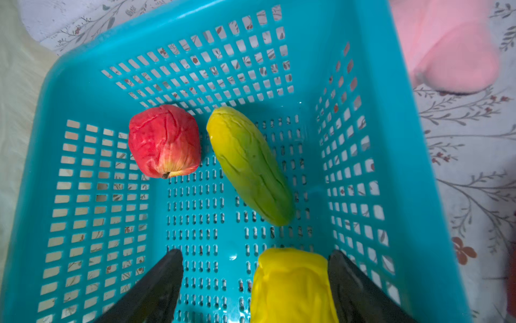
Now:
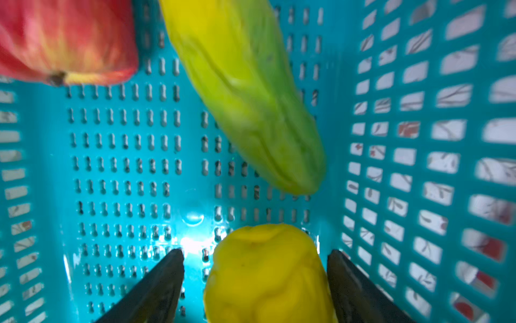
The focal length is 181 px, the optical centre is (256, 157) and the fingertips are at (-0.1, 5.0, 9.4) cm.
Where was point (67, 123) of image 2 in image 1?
[167, 198]
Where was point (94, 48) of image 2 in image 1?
[180, 160]
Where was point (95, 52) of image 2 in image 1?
[180, 161]
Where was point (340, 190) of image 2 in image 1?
[329, 225]
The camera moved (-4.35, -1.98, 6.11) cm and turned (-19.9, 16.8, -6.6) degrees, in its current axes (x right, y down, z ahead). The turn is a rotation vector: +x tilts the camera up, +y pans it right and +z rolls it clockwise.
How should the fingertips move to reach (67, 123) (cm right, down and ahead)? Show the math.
Match in image 1: (167, 198)
Lens distortion: small
Without the rotation = (167, 198) rotated by (19.9, -16.8, 6.6) degrees = (87, 120)
Shift in x = 87 - 67 = 20 px
Pixels from centre = 87 - 256 = -169 px
Depth = (focal length * move right - pixels from centre * move ahead) / shift = (181 * (-4.35) - (-169) * 6.11) / 20 = (-787.35 - (-1032.59)) / 20 = 245.24 / 20 = 12.3 cm
Right of the camera ≈ -12.9 cm
Down from the camera ≈ -2.1 cm
From the fingertips = (right, down, depth) - fingertips = (-12.9, -2.1, 12.3) - (-0.1, 5.0, 9.4) = (-12.8, -7.1, 2.9) cm
Would the fingertips close on that exact spot? no
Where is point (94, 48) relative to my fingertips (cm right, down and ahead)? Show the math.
Match in image 1: (180, 160)
Lens distortion: small, but non-square pixels can throw off triangulation
Estimated depth ≈ 7.6 cm
Right of the camera ≈ -6.9 cm
Down from the camera ≈ -4.3 cm
From the fingertips = (right, down, depth) - fingertips = (-6.9, -4.3, 7.6) - (-0.1, 5.0, 9.4) = (-6.8, -9.3, -1.8) cm
Would the fingertips close on that exact spot? no
